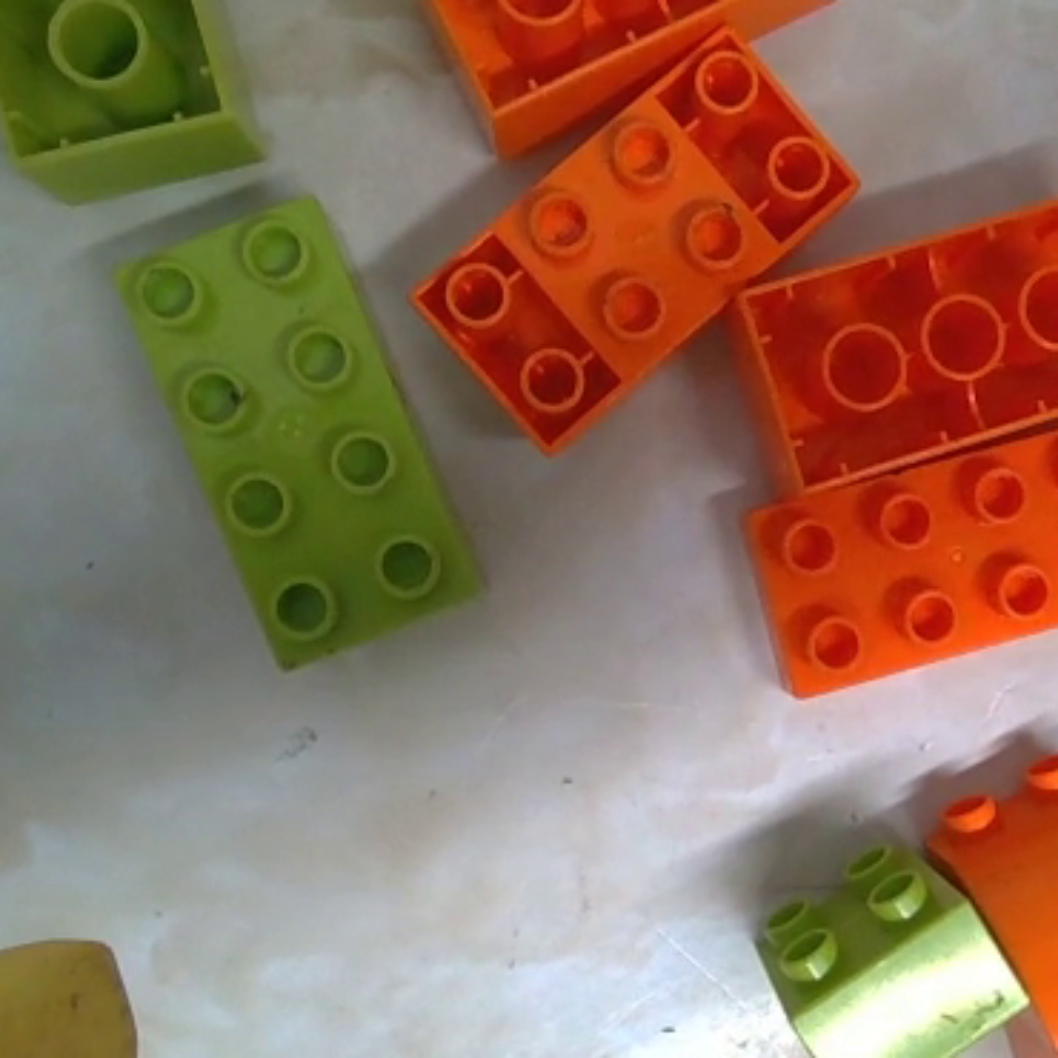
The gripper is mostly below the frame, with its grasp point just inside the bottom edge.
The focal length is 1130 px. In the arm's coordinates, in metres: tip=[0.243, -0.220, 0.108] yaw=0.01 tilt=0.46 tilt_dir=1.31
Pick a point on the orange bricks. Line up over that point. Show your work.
Orange bricks: pixel (959, 361)
Spot straight below the gripper: (614, 798)
Offset right in the picture ~ 0.051 m
Offset up in the picture ~ 0.070 m
Picture right, in the arm's axes = (cos(yaw), sin(yaw)) = (cos(0.01), sin(0.01)) = (1.000, 0.010)
Picture up, in the arm's axes = (-sin(yaw), cos(yaw)) = (-0.010, 1.000)
Move = offset right * picture right + offset up * picture up = 0.051 * (1.000, 0.010) + 0.070 * (-0.010, 1.000) = (0.050, 0.071) m
Goal = tip + move = (0.243, -0.220) + (0.050, 0.071) = (0.293, -0.149) m
Length of the move = sqrt(0.050**2 + 0.071**2) = 0.087 m
Lined up before the move (within 0.02 m)? 0.087 >= 0.02, so no
